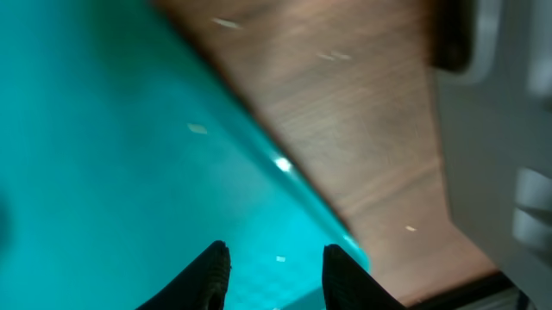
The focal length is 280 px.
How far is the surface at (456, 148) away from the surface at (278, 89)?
112 mm

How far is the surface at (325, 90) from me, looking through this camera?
142 mm

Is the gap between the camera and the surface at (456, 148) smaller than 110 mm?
no

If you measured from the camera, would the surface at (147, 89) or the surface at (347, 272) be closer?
the surface at (347, 272)

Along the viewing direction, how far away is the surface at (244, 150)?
149 mm

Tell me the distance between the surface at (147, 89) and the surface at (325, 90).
84 mm

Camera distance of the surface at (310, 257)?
214 mm

